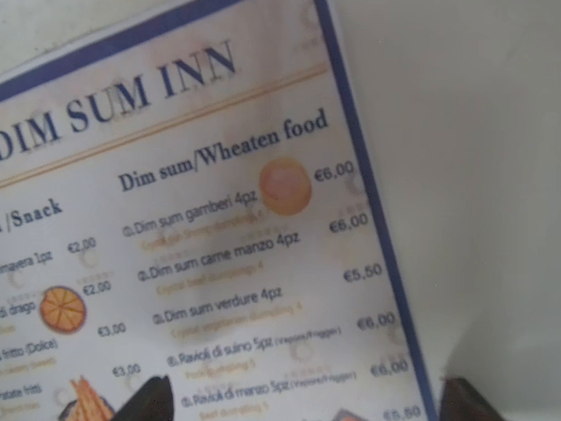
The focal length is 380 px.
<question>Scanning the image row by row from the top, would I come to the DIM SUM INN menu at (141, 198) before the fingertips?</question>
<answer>yes</answer>
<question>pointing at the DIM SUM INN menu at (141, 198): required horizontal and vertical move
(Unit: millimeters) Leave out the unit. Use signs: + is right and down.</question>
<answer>[-44, -40]</answer>
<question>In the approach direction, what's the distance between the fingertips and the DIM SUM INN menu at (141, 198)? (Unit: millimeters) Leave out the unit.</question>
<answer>22</answer>
